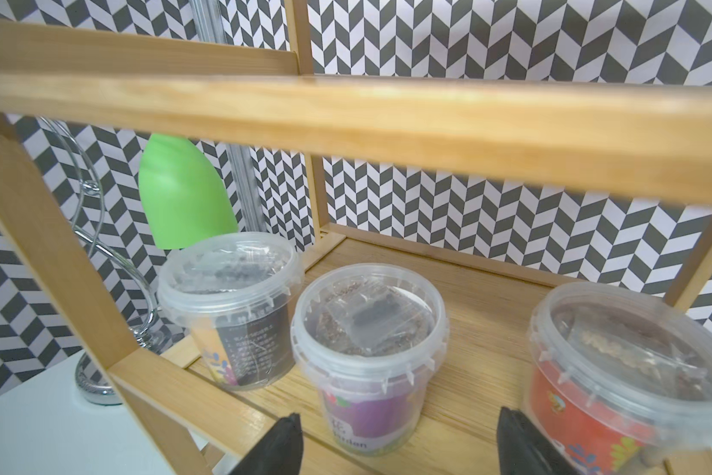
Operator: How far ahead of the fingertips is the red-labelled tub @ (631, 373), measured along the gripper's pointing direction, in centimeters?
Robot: Roughly 1.7cm.
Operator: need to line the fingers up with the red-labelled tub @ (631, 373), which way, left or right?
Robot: It's right for the red-labelled tub @ (631, 373).
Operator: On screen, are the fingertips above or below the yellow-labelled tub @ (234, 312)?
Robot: The fingertips appear below the yellow-labelled tub @ (234, 312) in the shot.
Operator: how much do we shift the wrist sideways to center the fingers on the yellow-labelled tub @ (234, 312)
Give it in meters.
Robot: Best guess: 0.070m to the left.
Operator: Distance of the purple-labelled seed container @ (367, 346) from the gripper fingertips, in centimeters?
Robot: The fingertips are 3.0cm from the purple-labelled seed container @ (367, 346).
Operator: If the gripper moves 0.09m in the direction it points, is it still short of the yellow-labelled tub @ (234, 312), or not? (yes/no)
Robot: no
